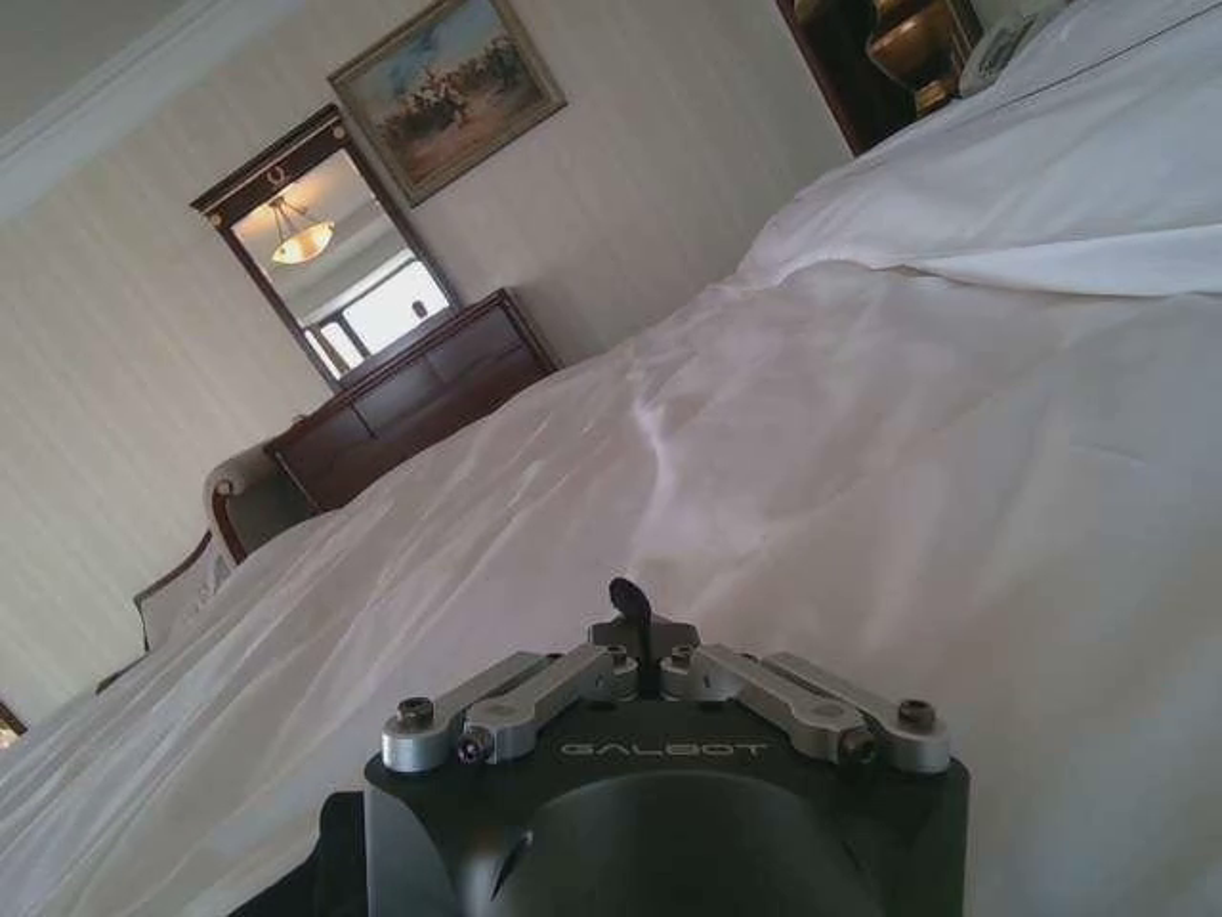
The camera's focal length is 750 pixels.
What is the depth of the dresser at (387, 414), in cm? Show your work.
Physical size ~ 111.8 cm
Edges: (290, 478), (526, 323)
Size in the image = sqrt((526 - 290)**2 + (478 - 323)**2) = 282 px
Depth = focal length * physical size / size in the image = 750 * 111.8 / 282 = 297.3 cm
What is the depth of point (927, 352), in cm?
38.0
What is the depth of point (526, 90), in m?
3.077
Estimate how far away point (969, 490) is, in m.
0.239
